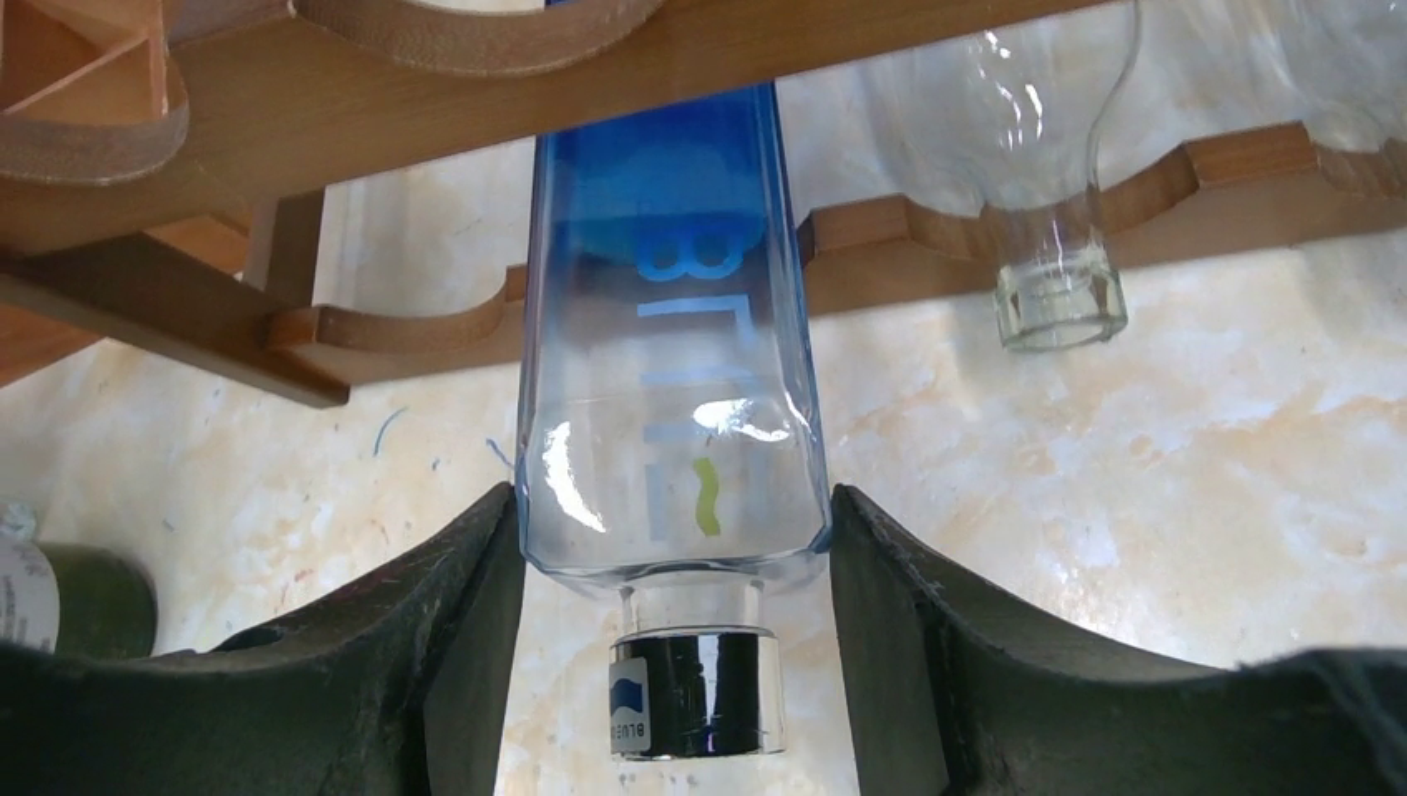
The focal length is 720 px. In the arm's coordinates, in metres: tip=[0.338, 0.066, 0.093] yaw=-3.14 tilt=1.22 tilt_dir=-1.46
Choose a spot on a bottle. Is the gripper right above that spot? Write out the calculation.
Bottle: pixel (671, 455)
Going straight down, the gripper lands at: (685, 501)
Error right in the image ≈ 0.002 m
Error up in the image ≈ 0.005 m
Image right, in the arm's axes = (cos(yaw), sin(yaw)) = (cos(-3.14), sin(-3.14)) = (-1.000, -0.002)
Image up, in the arm's axes = (-sin(yaw), cos(yaw)) = (0.002, -1.000)
Move = error right × image right + error up × image up = 0.002 × (-1.000, -0.002) + 0.005 × (0.002, -1.000) = (-0.002, -0.005) m
New position = tip + move = (0.338, 0.066) + (-0.002, -0.005) = (0.336, 0.061) m
Length of the move = √((-0.002)² + (-0.005)²) = 0.005 m
Lined up (within 0.02 m)? 0.005 < 0.02, so yes
